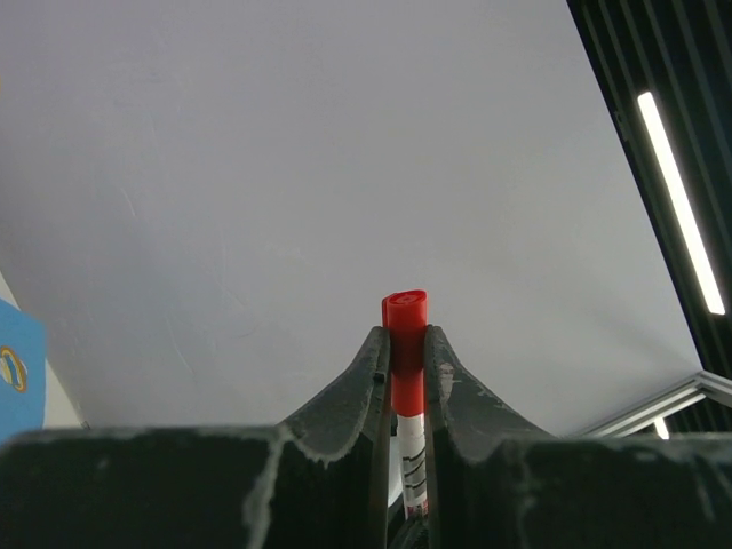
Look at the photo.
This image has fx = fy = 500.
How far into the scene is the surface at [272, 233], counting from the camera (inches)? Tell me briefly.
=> 31.0 inches or so.
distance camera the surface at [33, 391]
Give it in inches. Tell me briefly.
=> 25.4 inches from the camera.
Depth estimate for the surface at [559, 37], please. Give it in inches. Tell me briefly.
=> 30.7 inches or so.
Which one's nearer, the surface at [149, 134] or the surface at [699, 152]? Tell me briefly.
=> That would be the surface at [149, 134].
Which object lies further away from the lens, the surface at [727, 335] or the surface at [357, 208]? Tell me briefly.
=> The surface at [727, 335], by depth.
